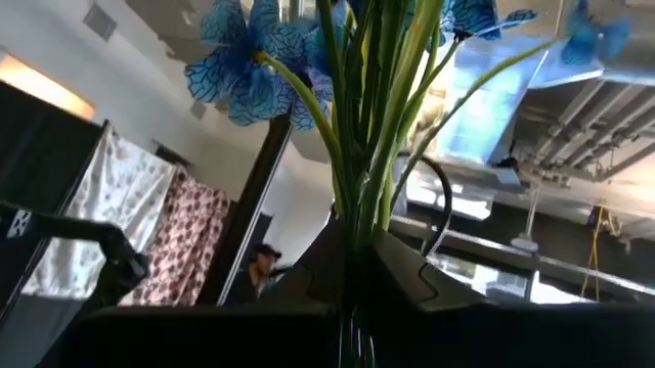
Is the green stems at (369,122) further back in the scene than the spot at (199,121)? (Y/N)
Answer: N.
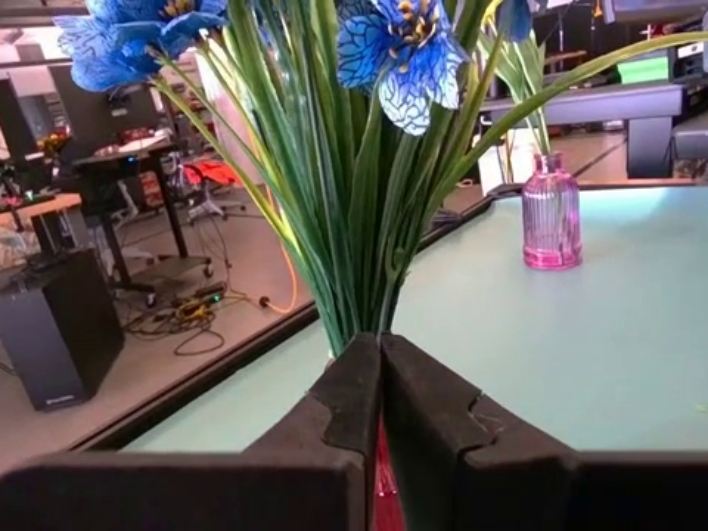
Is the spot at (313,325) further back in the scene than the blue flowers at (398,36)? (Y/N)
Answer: Y.
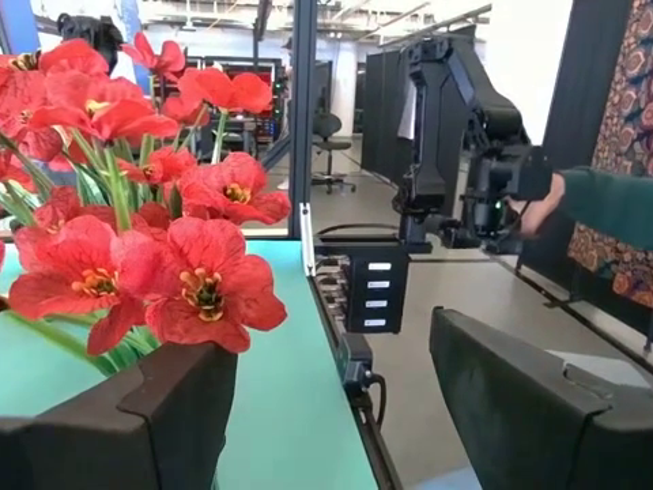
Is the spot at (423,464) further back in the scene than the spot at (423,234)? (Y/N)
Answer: Y.
